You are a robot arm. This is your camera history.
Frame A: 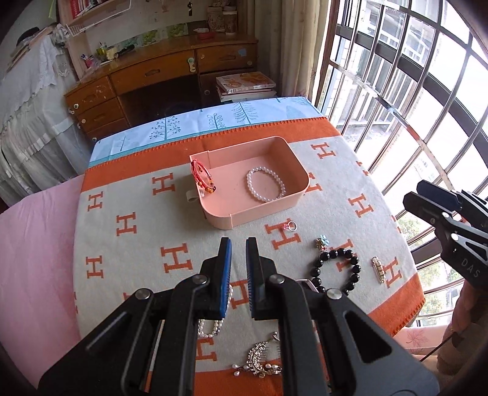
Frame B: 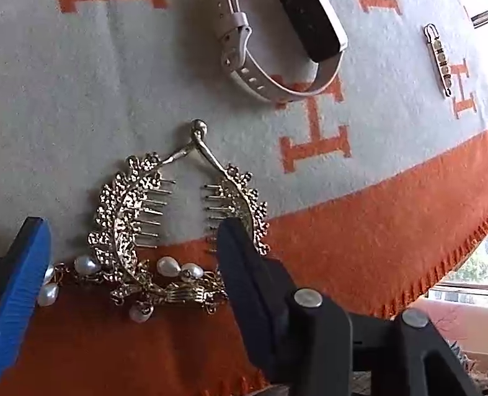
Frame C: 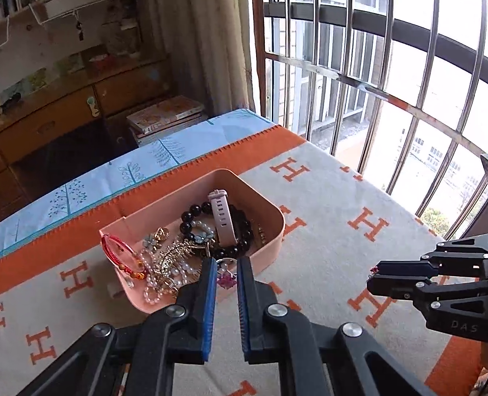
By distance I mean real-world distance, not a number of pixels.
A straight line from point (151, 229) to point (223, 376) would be 7.6 in long.
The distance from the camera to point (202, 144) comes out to 17.5 in.
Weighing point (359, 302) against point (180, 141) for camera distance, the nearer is point (359, 302).
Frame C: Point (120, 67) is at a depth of 31.5 in.
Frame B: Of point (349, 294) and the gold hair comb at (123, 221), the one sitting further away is point (349, 294).
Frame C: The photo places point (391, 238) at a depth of 11.0 in.
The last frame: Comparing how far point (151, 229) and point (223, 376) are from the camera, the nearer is point (223, 376).
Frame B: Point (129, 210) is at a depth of 5.3 in.
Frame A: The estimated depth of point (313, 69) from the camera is 21.9 in.
